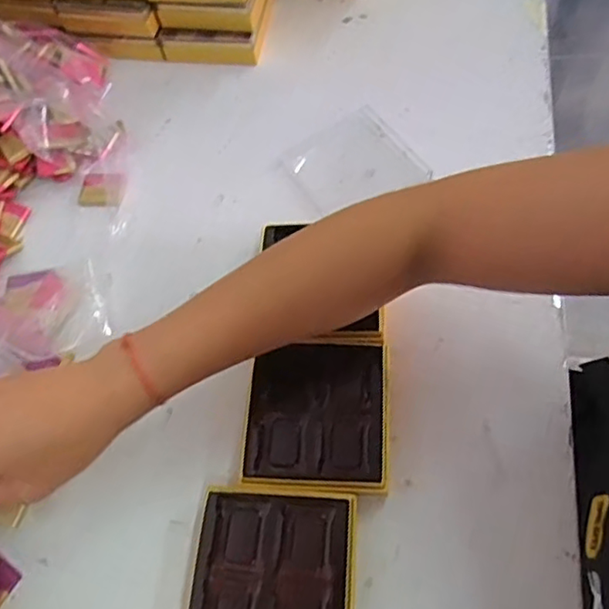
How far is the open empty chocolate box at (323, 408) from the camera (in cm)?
41.8
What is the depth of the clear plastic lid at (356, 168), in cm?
54.8
